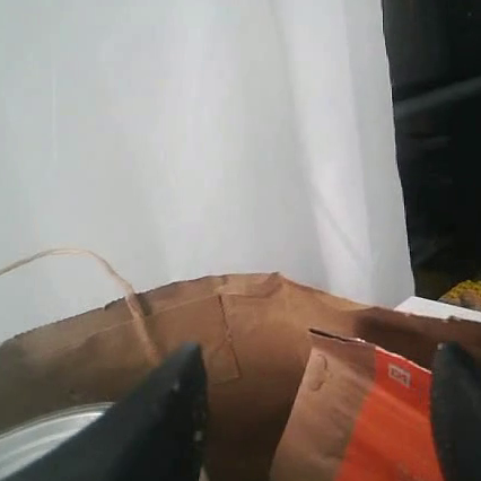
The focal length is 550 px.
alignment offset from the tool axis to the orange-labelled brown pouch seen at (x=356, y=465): 1.6 cm right, then 9.3 cm down
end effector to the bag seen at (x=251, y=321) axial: 14.0 cm
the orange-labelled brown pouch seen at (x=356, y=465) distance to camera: 22.3 cm
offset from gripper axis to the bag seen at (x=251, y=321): 3.2 cm left, then 6.4 cm down
